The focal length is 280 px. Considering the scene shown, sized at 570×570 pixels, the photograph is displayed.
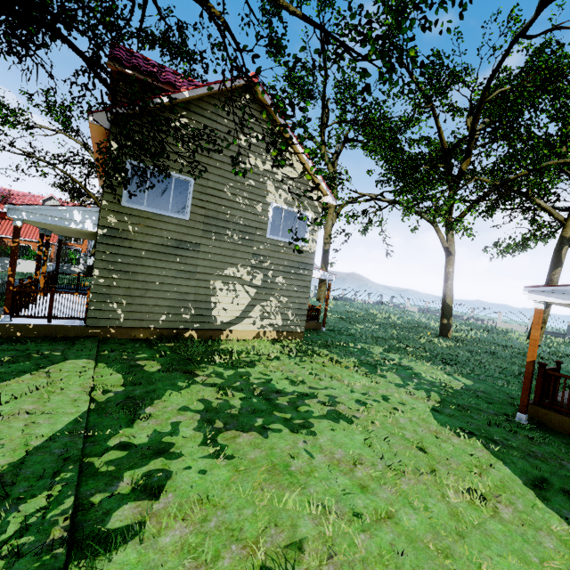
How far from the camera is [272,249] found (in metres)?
11.4

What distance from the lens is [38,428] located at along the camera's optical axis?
156 inches

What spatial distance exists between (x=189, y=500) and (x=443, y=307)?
2076 centimetres

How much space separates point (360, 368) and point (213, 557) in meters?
7.40

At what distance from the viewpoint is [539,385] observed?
22.5ft

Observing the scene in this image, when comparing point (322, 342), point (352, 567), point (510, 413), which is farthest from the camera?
point (322, 342)

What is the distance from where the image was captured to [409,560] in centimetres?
279

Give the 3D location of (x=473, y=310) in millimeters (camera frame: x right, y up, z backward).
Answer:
(25529, -3440, -38625)

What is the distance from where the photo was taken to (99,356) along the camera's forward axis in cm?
711

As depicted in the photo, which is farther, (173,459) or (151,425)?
(151,425)

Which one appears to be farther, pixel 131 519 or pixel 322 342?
pixel 322 342

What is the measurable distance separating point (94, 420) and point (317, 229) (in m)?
10.3

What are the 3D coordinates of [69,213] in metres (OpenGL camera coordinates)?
(-6.08, 2.02, -8.02)

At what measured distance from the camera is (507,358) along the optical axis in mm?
15031

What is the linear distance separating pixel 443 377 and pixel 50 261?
44.3 m

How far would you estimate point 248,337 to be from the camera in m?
11.3

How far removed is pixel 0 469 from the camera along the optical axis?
3.12 m

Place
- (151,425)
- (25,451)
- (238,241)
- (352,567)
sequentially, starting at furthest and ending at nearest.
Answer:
(238,241) → (151,425) → (25,451) → (352,567)

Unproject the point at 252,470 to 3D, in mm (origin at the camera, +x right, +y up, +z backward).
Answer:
(-429, -2452, -3764)

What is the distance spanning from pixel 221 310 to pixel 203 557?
27.4 ft

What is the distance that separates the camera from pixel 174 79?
31.2ft

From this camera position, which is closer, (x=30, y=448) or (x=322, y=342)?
(x=30, y=448)

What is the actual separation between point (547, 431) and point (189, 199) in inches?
452
